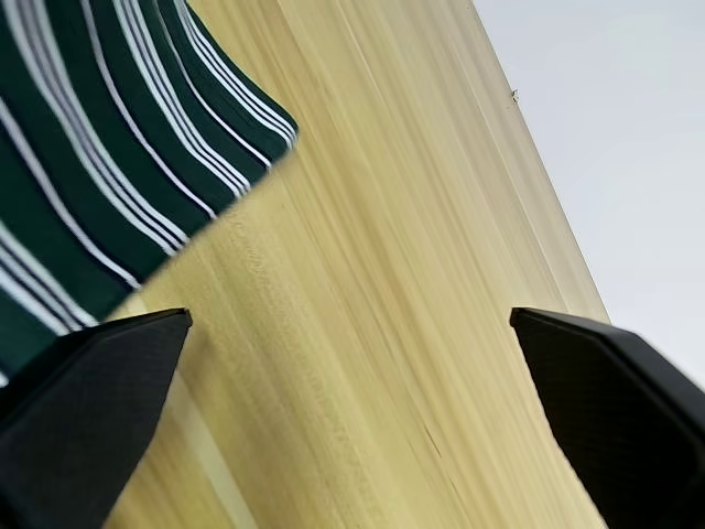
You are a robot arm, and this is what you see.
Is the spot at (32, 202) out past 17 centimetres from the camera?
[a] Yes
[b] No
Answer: [b] No
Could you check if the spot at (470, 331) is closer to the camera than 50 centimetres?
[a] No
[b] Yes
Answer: [b] Yes
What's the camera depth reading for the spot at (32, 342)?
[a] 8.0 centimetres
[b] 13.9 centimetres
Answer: [a] 8.0 centimetres
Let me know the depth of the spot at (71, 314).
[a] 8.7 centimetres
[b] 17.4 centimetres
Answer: [a] 8.7 centimetres
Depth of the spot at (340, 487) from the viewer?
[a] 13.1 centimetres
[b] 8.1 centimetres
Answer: [a] 13.1 centimetres
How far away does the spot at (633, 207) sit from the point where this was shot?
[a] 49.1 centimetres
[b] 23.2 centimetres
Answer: [a] 49.1 centimetres
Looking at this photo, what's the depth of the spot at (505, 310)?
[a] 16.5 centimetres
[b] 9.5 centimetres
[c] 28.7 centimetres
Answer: [c] 28.7 centimetres
